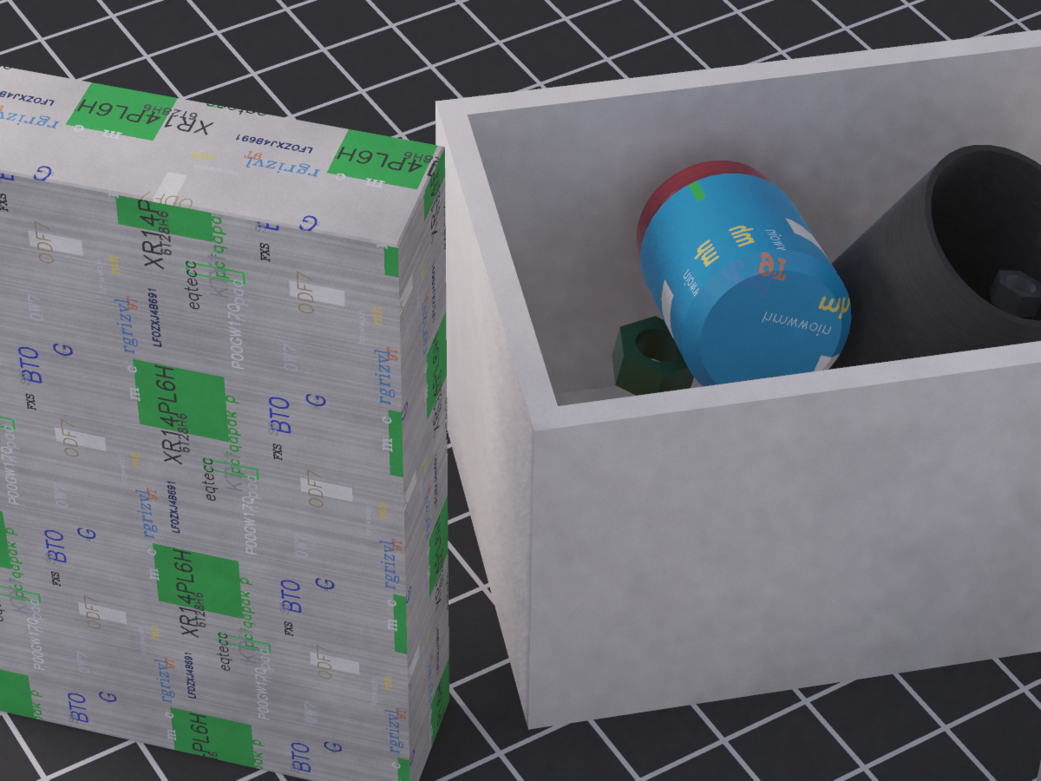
Prompt: I want to know how far the surface at x=623, y=68 is from the camera. (in centimetres) Round it. Leave out the unit.
Response: 153

Prompt: Between the surface at x=186, y=339 and the surface at x=814, y=632, which is at greater depth?
Response: surface at x=814, y=632

Prompt: What's the distance from my viewpoint to the jar at x=740, y=276 in centimetres? Round it. Leave out the unit.
Response: 117

Prompt: How far into the scene is the nut at x=1016, y=293, counting from the camera in centimetres? Round it. Leave out the unit.
Response: 122

